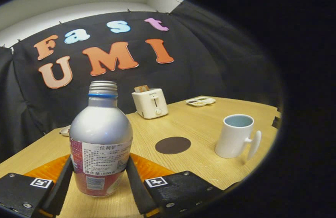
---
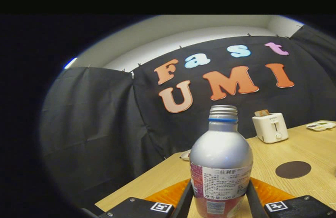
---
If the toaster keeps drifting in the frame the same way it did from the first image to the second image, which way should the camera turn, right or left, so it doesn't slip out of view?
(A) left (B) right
(B)
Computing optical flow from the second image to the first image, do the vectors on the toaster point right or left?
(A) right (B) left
(B)
